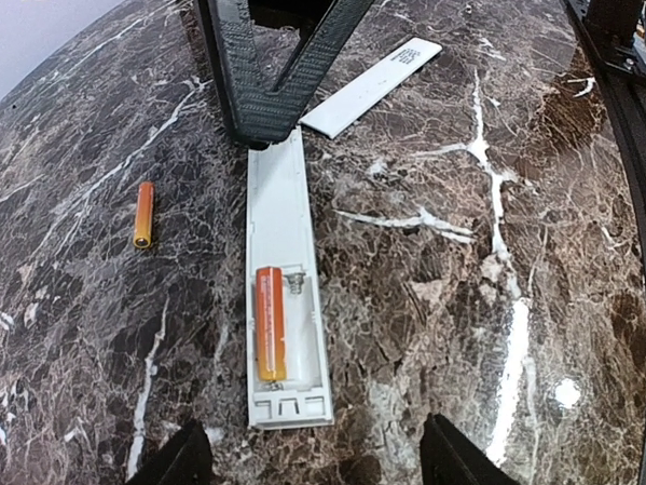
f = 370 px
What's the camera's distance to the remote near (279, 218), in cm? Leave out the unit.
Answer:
16.4
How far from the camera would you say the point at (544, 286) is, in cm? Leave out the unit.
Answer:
15.8
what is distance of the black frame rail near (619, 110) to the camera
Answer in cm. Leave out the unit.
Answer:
22.9
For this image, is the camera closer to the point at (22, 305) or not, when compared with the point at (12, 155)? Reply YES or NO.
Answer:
YES.
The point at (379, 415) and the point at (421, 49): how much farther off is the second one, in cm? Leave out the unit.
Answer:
13.7
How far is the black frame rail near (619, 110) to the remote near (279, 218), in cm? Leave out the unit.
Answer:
29.5
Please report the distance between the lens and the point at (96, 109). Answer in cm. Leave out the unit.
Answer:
28.2
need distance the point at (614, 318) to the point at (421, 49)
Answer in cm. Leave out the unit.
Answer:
24.4
